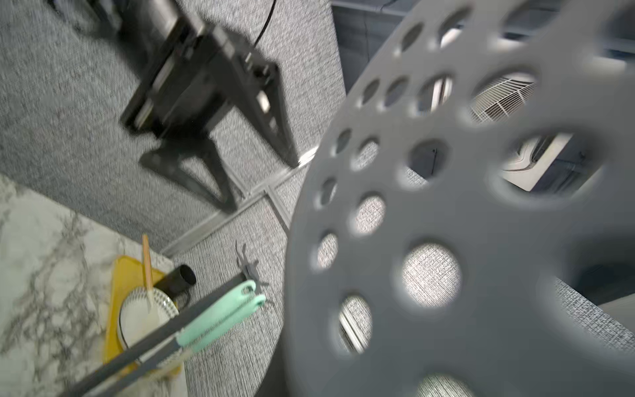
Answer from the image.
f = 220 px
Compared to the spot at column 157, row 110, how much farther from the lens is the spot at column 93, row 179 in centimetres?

51.7 centimeters

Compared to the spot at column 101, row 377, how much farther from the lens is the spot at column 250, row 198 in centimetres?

68.3 centimeters

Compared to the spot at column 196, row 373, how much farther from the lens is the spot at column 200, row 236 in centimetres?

28.3 centimeters

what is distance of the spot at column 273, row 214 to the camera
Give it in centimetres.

93.2 centimeters

